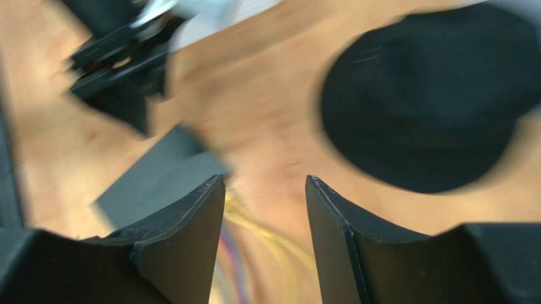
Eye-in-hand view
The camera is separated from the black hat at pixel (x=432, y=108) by 0.245 meters.
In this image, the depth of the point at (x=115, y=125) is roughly 0.400 meters.
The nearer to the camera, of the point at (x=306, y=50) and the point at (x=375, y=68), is the point at (x=375, y=68).
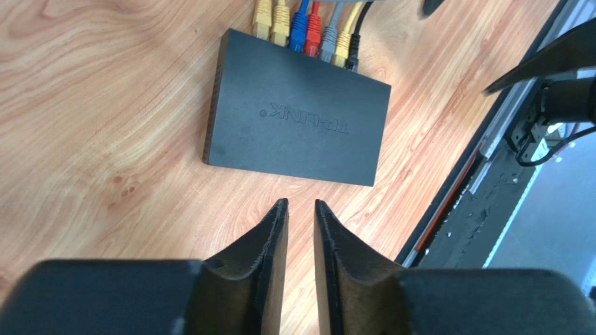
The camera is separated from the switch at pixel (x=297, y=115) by 0.247 meters.
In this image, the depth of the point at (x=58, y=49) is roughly 0.189 meters.
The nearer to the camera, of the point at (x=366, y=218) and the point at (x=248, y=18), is the point at (x=248, y=18).
